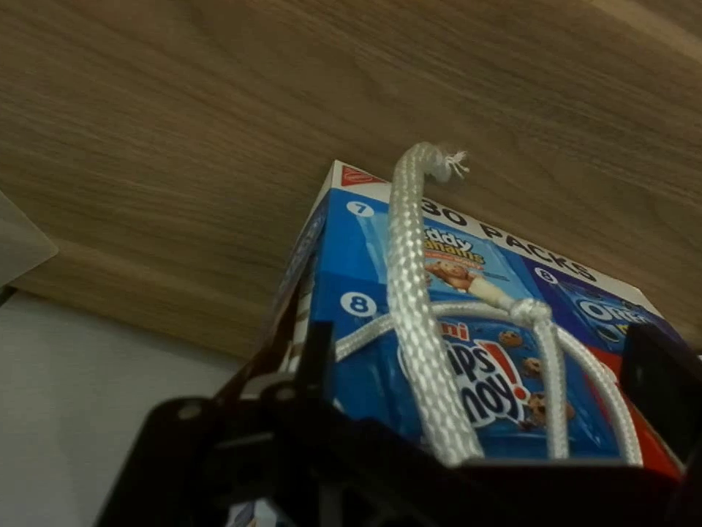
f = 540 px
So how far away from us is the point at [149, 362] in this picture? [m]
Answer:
About 0.405 metres from the camera.
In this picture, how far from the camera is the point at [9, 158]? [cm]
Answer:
Somewhere near 34.2 centimetres.
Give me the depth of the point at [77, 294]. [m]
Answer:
0.397 metres or so.
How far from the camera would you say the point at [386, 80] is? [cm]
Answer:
The depth is 30.9 centimetres.
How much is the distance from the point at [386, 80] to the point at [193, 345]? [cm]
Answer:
Just about 25.2 centimetres.
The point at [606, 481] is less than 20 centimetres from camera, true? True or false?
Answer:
True
